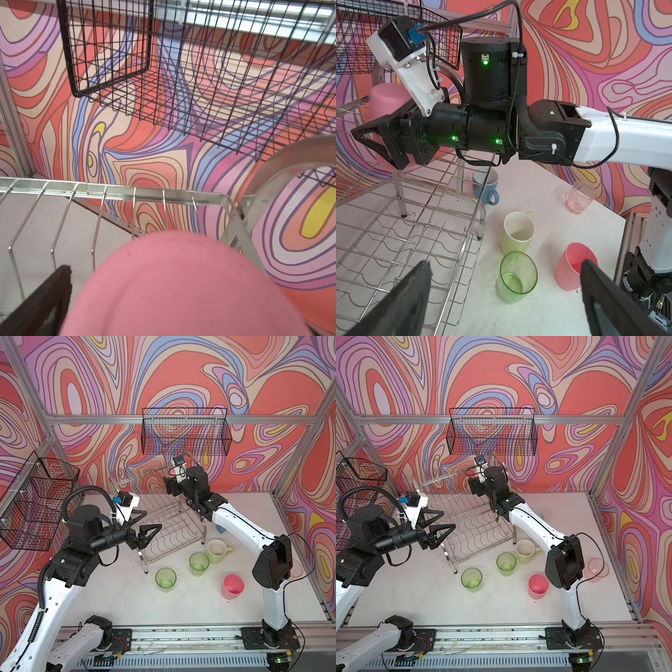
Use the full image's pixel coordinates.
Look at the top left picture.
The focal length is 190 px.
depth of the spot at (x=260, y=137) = 31.0 centimeters
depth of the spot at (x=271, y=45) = 25.1 centimeters
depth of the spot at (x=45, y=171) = 58.9 centimeters
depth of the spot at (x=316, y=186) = 31.4 centimeters
